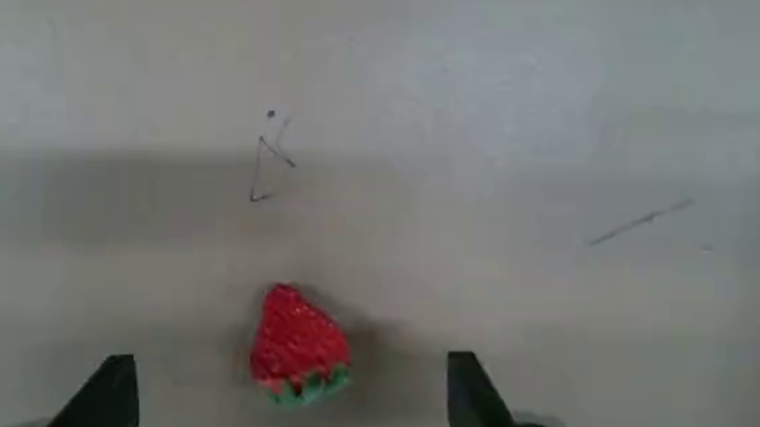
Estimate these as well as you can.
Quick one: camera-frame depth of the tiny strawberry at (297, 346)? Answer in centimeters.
16.2 cm
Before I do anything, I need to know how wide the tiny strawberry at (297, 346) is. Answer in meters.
0.033 m
